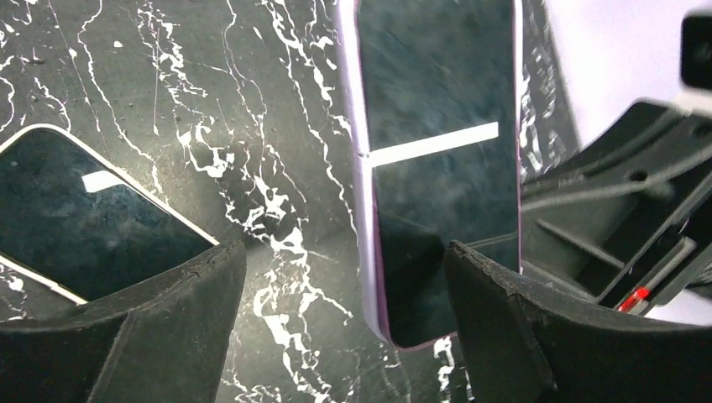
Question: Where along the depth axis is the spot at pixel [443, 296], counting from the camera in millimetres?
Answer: 157 millimetres

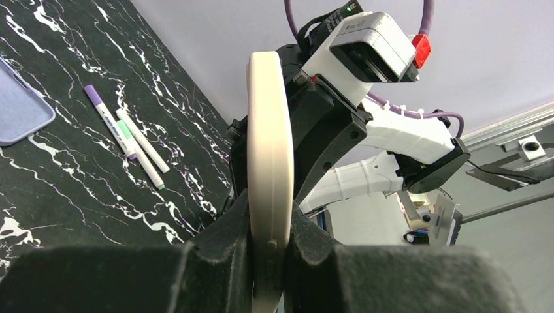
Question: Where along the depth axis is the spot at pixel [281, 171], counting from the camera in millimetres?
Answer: 73 millimetres

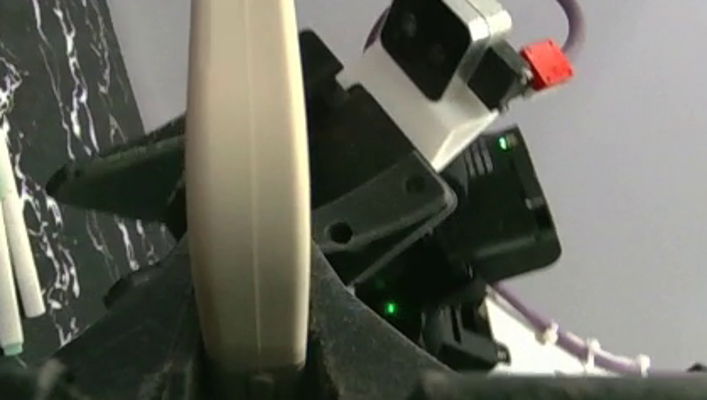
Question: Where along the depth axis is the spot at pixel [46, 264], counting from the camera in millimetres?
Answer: 483 millimetres

